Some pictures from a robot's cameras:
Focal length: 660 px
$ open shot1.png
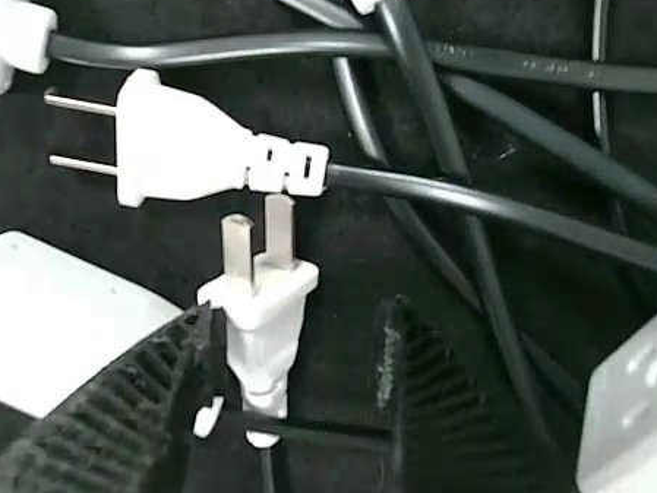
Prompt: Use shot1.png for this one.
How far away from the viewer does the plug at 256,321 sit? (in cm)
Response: Around 12.2cm

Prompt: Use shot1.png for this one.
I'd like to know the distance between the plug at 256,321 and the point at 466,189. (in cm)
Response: Around 4.4cm

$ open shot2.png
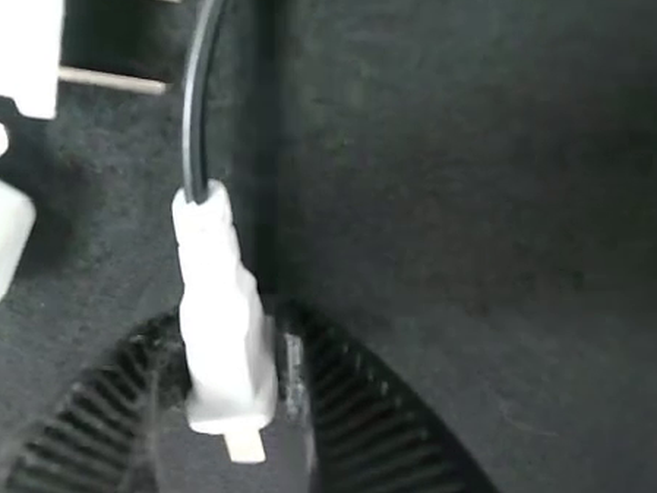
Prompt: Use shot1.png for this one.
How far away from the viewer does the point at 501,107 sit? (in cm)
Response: Around 11.9cm

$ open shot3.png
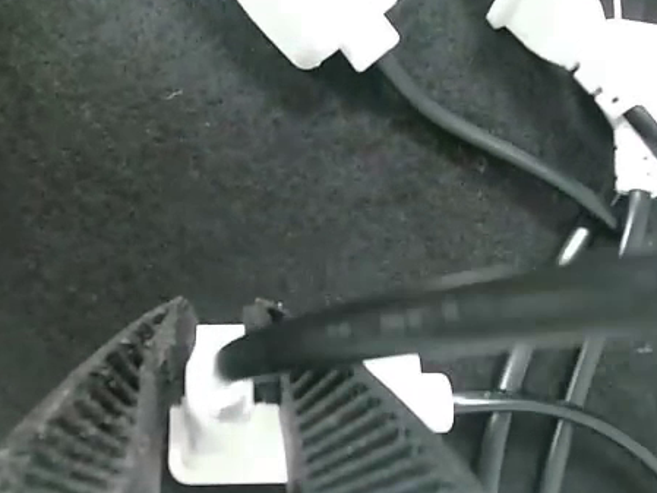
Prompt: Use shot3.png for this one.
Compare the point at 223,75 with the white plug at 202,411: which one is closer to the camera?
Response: The white plug at 202,411

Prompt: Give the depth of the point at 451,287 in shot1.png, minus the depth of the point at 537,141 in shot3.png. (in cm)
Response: -2.1cm

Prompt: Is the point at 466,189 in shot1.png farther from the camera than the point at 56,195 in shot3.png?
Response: No

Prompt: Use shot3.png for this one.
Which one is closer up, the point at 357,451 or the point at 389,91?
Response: The point at 357,451

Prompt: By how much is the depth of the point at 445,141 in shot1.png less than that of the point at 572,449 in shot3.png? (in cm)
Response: 3.7cm

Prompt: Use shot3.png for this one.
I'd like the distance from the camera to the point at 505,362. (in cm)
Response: Around 15.3cm

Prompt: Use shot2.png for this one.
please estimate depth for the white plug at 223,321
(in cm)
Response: Around 10.7cm

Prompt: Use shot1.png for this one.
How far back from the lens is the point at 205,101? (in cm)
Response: Around 11.9cm

